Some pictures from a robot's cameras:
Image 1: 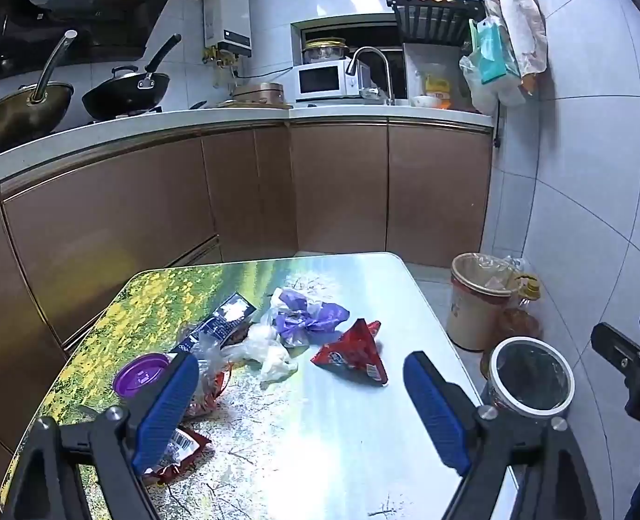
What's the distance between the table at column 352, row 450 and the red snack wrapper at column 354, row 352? Approx. 0.105 metres.
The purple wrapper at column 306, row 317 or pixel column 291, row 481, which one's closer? Pixel column 291, row 481.
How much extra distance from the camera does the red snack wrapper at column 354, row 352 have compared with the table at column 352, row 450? Approx. 0.066 metres.
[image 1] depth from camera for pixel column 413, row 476 Approx. 0.194 metres.
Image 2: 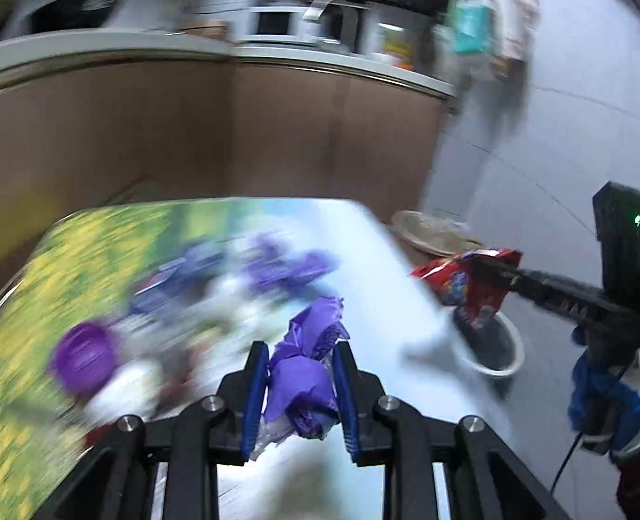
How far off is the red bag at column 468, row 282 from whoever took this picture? Approx. 0.211 metres.
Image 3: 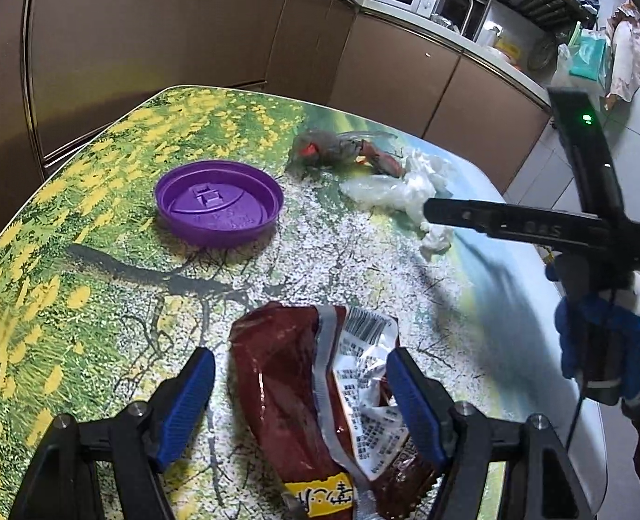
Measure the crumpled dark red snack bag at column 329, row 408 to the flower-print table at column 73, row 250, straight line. Approx. 0.176 metres.
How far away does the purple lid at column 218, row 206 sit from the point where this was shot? Approx. 0.186 metres.
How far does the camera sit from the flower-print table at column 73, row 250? Approx. 0.132 metres.
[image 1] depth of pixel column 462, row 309 Approx. 0.876 metres.
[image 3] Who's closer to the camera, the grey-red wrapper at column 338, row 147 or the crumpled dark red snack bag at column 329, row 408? The crumpled dark red snack bag.
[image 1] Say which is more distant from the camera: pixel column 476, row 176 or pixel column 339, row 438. Pixel column 476, row 176.
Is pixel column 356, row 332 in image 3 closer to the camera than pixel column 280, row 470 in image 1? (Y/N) Y.
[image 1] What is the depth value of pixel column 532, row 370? Approx. 0.570 metres.
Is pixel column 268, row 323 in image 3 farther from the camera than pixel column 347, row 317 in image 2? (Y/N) N.
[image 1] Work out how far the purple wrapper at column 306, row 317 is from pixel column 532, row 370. Approx. 0.670 metres.
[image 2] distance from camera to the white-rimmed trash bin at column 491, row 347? Approx. 0.677 metres.
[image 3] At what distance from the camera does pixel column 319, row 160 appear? Approx. 0.273 metres.
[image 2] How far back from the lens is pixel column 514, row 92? Approx. 0.704 metres.
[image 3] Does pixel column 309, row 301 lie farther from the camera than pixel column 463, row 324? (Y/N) N.
